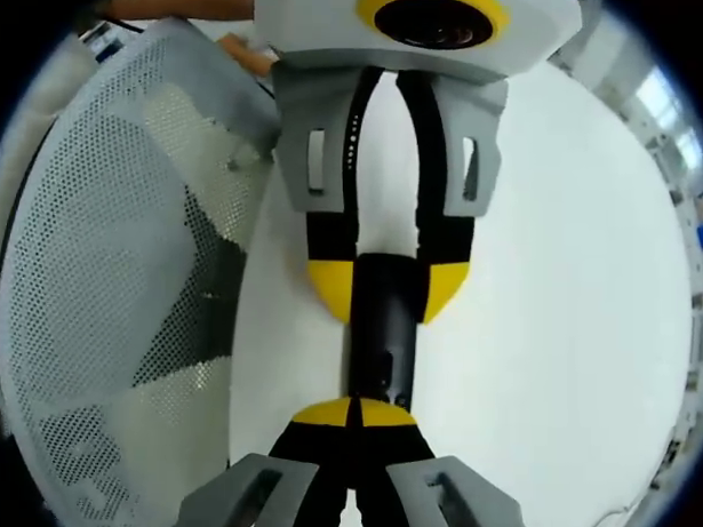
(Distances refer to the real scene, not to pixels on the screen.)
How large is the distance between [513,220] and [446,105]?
134 mm

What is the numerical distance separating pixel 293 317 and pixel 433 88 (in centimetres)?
14.4

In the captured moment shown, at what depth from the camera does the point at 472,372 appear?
13.6 centimetres

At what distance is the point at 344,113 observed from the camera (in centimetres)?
7.9

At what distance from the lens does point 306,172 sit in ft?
0.31

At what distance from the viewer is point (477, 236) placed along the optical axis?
161mm

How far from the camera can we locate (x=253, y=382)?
0.447 feet

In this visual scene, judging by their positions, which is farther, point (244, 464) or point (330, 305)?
point (330, 305)

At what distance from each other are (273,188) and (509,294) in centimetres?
19.3

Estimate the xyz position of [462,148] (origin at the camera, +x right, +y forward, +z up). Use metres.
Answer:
(0.045, 0.084, 0.048)

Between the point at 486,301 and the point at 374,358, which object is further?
the point at 486,301

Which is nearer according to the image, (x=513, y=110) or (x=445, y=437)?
(x=445, y=437)

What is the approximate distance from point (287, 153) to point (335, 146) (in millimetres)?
20

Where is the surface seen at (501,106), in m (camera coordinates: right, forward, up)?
(0.062, 0.070, 0.066)

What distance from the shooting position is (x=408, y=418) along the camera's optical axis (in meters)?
0.08

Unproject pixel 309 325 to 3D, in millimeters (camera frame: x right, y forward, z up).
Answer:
(-26, 146, -38)

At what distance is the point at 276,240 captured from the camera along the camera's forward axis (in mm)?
161

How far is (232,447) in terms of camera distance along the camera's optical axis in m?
0.12

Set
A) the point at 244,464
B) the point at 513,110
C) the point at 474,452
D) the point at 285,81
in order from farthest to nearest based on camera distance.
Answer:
the point at 513,110 > the point at 474,452 > the point at 285,81 > the point at 244,464

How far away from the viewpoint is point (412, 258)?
0.15 m

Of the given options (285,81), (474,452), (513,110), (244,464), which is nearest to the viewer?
(244,464)

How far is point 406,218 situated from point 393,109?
12.2 centimetres
